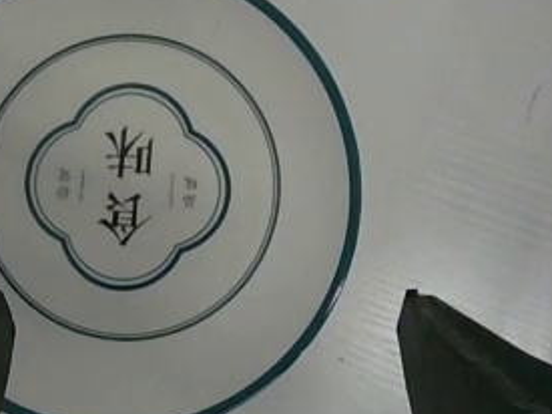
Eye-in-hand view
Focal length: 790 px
1. please estimate depth for the spot at pixel (x=452, y=316)
No need to be exact.
5 inches from the camera.
2. how far is it the spot at pixel (x=458, y=117) to the spot at pixel (x=452, y=316)
No need to be exact.
It's about 8 inches.
3. how far apart the spot at pixel (x=508, y=59) and the spot at pixel (x=87, y=91)
No need to be exact.
It comes to 7 inches.
4. distance camera the spot at pixel (x=508, y=59)
No need to be exact.
Roughly 12 inches.
5. what is distance of the spot at pixel (x=458, y=117) to the camera
No need to be exact.
Approximately 12 inches.
6. Give me the depth of the spot at pixel (x=87, y=91). No need to be exact.
The spot at pixel (x=87, y=91) sits about 12 inches away.
